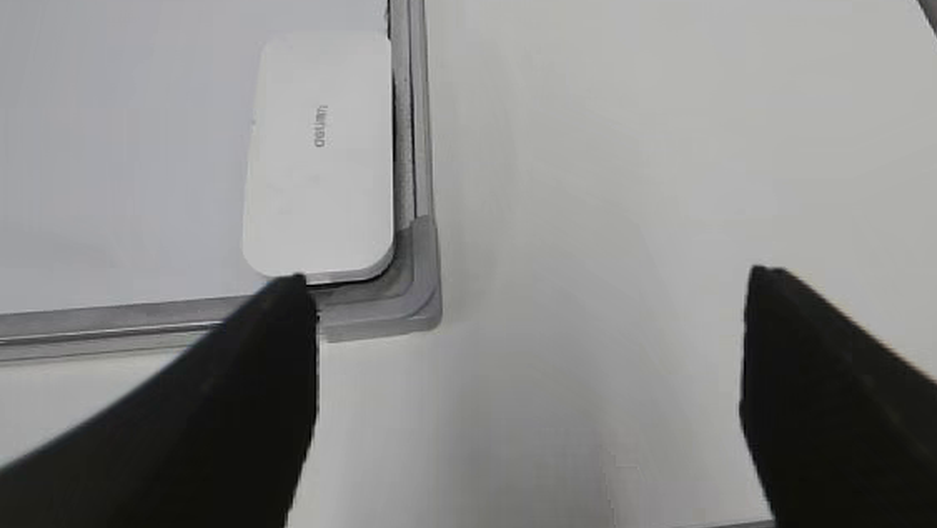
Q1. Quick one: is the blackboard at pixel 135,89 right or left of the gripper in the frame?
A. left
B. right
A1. A

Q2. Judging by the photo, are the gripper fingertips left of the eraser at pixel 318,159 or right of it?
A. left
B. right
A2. B

